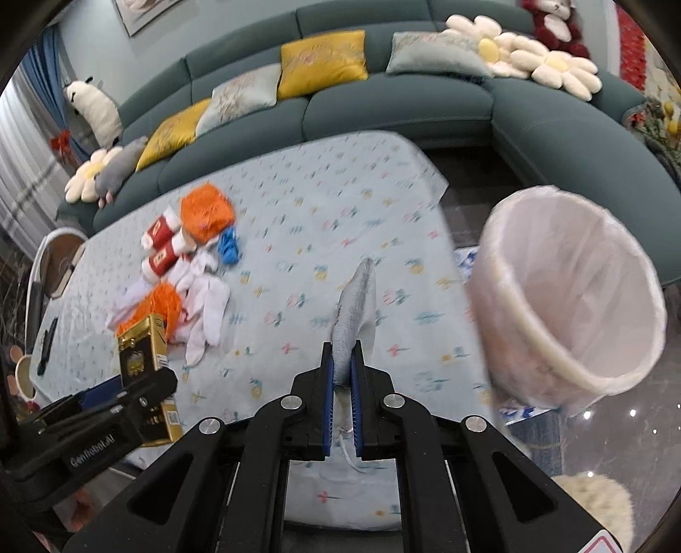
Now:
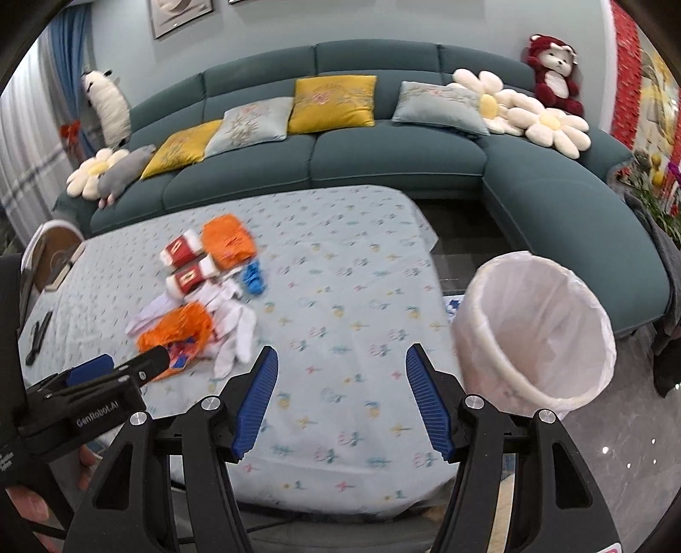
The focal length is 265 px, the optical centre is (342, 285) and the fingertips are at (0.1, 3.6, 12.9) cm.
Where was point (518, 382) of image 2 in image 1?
[554, 355]
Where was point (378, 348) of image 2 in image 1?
[369, 315]
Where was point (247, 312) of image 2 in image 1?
[216, 286]
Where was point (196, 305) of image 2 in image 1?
[164, 286]
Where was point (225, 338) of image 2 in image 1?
[196, 318]
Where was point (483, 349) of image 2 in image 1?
[507, 311]
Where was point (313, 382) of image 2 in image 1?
[288, 365]
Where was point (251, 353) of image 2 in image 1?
[220, 334]
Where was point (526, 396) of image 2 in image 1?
[564, 374]
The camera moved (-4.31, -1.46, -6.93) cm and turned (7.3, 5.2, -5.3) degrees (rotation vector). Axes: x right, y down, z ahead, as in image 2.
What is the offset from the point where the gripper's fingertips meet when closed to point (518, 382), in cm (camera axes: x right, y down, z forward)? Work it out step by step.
Same point in image 1: (554, 355)
Lens distortion: too large to triangulate
Depth by eye: about 21.7 cm
Right of the camera: about 18.4 cm
Down from the camera: about 10.1 cm
From the fingertips = (right, down, depth) - fingertips = (18.4, 10.1, 21.7) - (0.1, 3.6, 12.9) = (18.3, 6.5, 8.8) cm
Between the fingers? no
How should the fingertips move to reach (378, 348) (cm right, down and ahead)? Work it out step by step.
Same point in image 1: (369, 315)
Lens distortion: small
Without the rotation = (369, 315) rotated by (-7.3, -5.2, 5.3) degrees = (341, 351)
Shift in x = 341 - 378 = -37 px
Pixels from centre = 341 - 342 = -1 px
Depth = (focal length * move right - pixels from centre * move ahead) / shift = (265 * (-4.31) - (-1) * (-6.93)) / (-37) = (-1142.15 - 6.93) / (-37) = -1149.08 / (-37) = 31.1 cm
Right of the camera = (x - centre x) * depth / focal length = (378 - 342) * 31.1 / 265 = 4.2 cm
Down from the camera = (y - centre y) * depth / focal length = (348 - 285) * 31.1 / 265 = 7.4 cm
From the fingertips = (right, down, depth) - fingertips = (4.2, 7.4, 31.1) - (0.1, 3.6, 12.9) = (4.1, 3.8, 18.2) cm
Between the fingers? no
